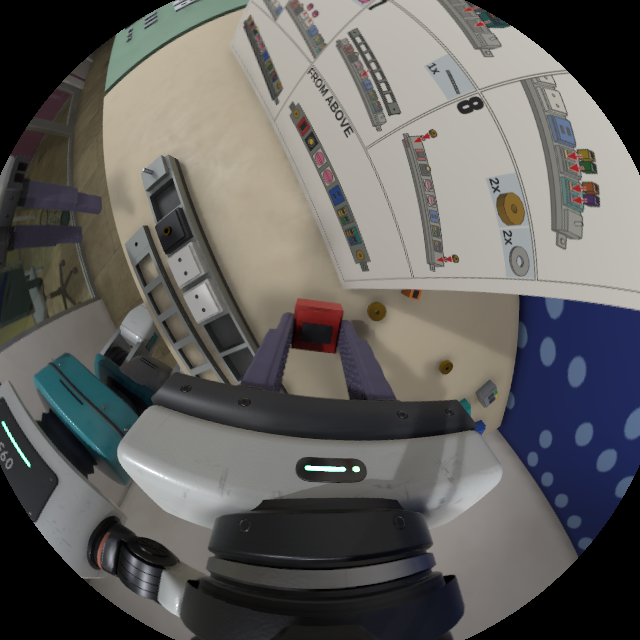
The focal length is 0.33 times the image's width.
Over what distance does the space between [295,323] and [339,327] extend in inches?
1.63

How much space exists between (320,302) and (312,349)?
0.047m

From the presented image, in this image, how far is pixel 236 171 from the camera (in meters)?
0.217

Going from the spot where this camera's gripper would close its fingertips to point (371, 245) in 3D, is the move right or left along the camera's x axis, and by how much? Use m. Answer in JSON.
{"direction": "right", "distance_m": 0.053}

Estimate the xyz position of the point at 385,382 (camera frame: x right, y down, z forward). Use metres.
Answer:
(0.036, 0.035, 0.110)

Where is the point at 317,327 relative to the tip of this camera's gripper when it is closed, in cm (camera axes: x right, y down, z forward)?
(0.1, -0.1, -2.0)

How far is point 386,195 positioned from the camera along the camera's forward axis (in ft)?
0.479

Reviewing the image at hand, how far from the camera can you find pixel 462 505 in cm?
4.0

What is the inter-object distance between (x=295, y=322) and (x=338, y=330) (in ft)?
0.135

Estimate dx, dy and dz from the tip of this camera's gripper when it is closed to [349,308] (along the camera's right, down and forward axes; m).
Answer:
(0.044, -0.023, 0.079)

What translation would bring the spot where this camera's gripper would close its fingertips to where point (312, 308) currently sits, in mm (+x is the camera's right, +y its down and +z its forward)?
(-3, -18, -17)

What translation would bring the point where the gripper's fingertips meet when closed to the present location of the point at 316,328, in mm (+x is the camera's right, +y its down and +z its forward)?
(0, 0, -20)

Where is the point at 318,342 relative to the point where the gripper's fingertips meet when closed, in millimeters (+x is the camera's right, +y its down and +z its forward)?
(2, 13, -15)

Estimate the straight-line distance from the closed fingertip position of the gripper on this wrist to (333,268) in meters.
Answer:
0.098

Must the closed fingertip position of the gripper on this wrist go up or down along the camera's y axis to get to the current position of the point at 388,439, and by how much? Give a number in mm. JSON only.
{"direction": "down", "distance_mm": 33}

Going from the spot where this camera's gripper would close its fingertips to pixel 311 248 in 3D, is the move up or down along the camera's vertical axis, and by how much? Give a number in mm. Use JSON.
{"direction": "up", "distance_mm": 98}

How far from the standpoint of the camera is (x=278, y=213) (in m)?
0.241

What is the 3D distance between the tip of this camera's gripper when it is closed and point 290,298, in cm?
8.8

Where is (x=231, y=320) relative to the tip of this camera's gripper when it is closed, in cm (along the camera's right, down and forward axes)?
(-11.9, -0.7, 6.7)

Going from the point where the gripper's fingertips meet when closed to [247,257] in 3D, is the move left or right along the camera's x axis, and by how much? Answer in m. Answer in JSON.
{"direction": "left", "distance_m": 0.092}
